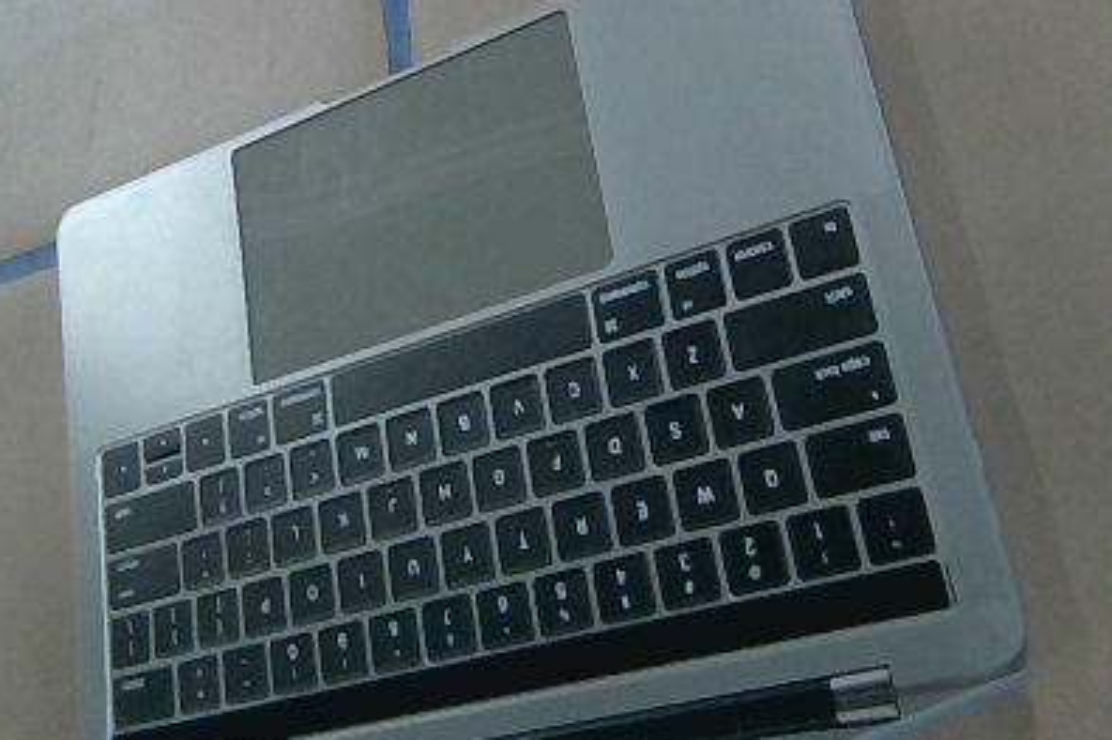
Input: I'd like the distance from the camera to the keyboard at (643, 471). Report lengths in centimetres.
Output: Somewhere near 35.5 cm.
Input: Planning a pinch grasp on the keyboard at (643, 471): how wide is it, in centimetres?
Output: Something like 10.5 cm.
